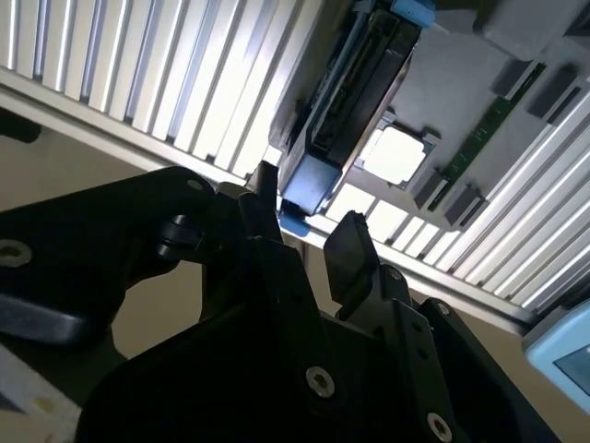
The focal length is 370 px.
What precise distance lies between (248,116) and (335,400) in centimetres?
29.0

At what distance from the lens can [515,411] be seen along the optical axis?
8.3cm

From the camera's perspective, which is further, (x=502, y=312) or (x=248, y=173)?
(x=502, y=312)

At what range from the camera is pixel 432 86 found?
28.9 cm

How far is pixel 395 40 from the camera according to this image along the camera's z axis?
0.145m

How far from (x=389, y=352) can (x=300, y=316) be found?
26 mm

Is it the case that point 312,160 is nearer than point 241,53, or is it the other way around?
point 312,160

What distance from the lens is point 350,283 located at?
4.97 inches

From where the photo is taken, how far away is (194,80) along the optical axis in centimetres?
31.0

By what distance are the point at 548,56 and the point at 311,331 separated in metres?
0.310

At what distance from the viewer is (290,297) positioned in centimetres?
8.2

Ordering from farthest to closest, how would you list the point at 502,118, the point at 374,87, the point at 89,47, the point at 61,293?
the point at 89,47 > the point at 502,118 > the point at 374,87 > the point at 61,293

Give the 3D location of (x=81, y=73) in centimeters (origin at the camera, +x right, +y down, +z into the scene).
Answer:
(-18.4, -12.7, 31.4)

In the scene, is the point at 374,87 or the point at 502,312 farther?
the point at 502,312

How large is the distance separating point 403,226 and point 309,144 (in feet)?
0.731

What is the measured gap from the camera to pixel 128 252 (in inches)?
3.27

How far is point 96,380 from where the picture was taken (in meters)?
0.061

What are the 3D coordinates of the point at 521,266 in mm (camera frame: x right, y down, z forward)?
(240, 49, 382)

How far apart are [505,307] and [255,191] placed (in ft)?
1.290

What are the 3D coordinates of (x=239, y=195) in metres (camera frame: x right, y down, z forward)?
(-0.018, -0.008, 0.123)

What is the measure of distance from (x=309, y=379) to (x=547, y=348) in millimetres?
430

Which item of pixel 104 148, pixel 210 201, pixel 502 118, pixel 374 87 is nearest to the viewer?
pixel 210 201

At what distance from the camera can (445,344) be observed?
0.341 feet
